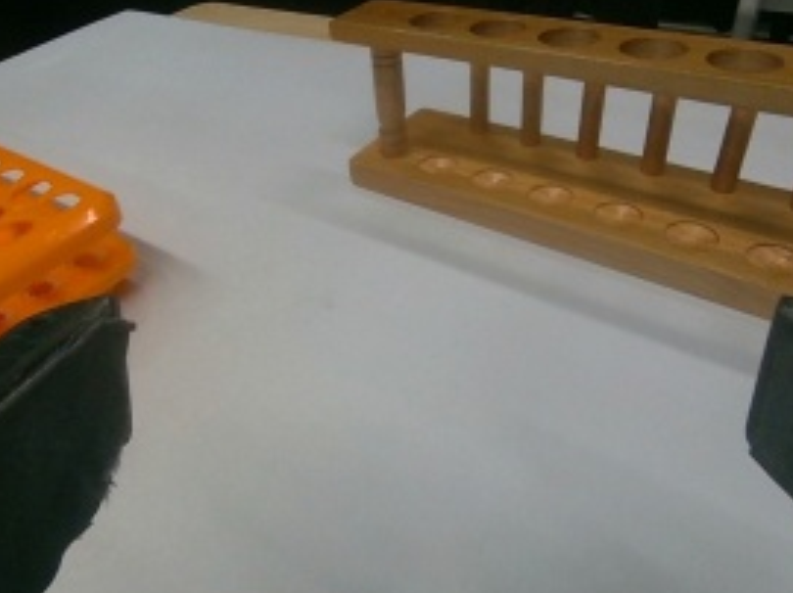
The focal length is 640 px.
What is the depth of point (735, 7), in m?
1.91
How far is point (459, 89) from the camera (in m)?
0.41
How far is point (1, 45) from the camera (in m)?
1.08
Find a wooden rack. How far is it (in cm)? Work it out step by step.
Pixel: (741, 242)
Edge pixels: (640, 274), (668, 32)
Apparent size = sqrt((668 - 640)^2 + (274 - 32)^2) = 244 px
True size ≈ 9.1 cm
Depth = focal length * true size / apparent size = 640 * 9.1 / 244 = 23.9 cm
